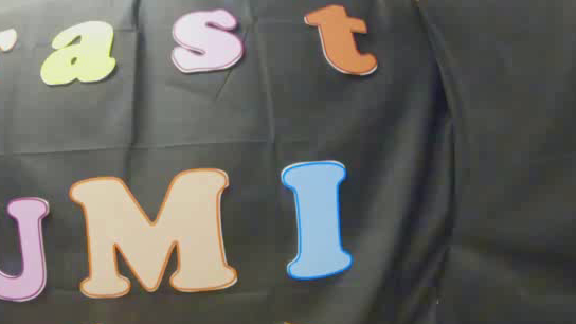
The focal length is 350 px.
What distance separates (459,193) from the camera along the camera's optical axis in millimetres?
897

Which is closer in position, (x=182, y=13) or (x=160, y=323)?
(x=160, y=323)

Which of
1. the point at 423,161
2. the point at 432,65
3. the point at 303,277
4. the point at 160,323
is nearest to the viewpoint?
the point at 160,323

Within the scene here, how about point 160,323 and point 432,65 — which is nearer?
point 160,323

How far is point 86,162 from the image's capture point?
2.309 ft

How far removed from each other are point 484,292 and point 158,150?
90.4 centimetres

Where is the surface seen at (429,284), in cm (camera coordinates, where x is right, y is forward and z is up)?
(40.9, 84.8, -36.2)

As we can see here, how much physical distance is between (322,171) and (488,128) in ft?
1.611

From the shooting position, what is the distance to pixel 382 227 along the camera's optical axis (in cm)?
82.5

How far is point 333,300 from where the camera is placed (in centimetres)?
75.8

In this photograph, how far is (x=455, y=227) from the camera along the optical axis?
88.3 centimetres

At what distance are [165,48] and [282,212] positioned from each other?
1.896 ft

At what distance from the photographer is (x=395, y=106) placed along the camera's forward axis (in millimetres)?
943

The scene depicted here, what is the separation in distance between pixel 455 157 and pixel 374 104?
0.297 metres

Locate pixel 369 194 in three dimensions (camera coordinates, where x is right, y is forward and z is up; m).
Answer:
(0.205, 0.851, -0.087)

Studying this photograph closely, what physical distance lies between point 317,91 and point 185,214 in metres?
0.487

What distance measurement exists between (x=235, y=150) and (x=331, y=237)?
0.321 metres

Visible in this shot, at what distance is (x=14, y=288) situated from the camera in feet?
1.894

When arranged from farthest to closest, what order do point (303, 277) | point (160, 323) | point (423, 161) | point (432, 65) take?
point (432, 65), point (423, 161), point (303, 277), point (160, 323)

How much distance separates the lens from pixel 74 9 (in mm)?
860

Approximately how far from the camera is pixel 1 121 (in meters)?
0.689

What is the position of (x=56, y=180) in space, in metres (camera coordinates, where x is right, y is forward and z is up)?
(-0.531, 0.675, -0.041)

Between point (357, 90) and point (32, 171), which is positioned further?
point (357, 90)
